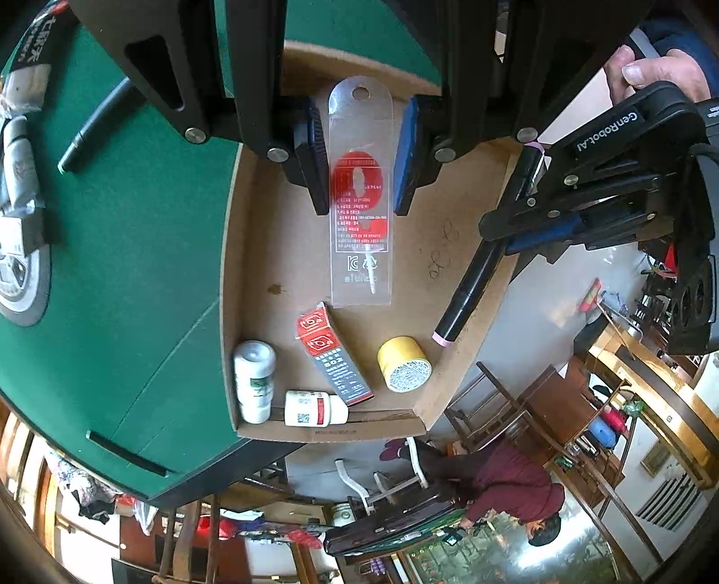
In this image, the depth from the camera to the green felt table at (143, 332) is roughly 0.18m.
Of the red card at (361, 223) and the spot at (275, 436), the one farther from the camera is the spot at (275, 436).
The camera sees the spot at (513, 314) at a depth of 1.54m.
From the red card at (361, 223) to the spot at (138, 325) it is 0.21m.
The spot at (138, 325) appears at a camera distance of 0.18m.
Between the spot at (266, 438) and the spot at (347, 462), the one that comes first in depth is the spot at (266, 438).
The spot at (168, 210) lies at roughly 0.15m from the camera.
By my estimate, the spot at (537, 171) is 0.13m from the camera.
